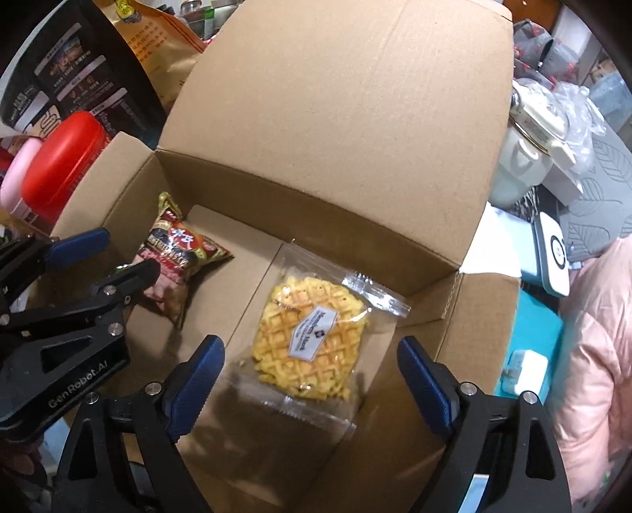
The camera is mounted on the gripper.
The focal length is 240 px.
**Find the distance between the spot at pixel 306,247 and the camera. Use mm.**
About 192 millimeters.

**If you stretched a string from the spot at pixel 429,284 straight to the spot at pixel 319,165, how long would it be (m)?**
About 0.102 meters.

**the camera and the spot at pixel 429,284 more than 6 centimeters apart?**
Yes.

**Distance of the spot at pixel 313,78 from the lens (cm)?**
About 11.0 centimeters.

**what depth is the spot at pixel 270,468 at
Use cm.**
About 15.3 centimeters.

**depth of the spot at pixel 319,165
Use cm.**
About 12.1 centimeters.

